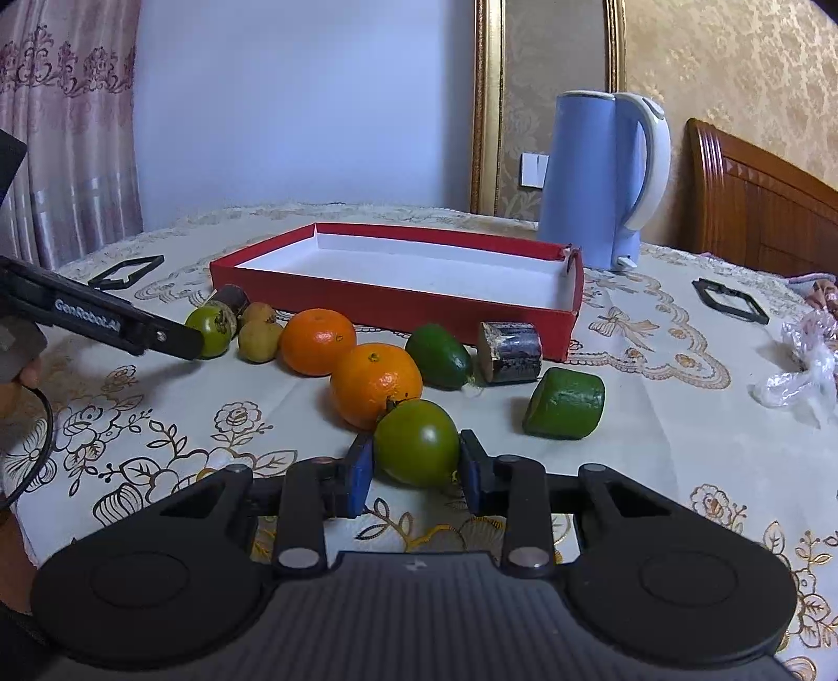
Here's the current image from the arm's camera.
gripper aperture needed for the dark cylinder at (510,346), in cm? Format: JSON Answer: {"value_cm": 3.7}
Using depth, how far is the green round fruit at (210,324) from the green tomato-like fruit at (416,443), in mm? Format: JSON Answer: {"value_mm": 178}
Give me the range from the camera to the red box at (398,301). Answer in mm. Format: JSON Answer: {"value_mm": 265}
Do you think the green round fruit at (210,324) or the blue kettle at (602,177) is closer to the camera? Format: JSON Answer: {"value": "green round fruit"}
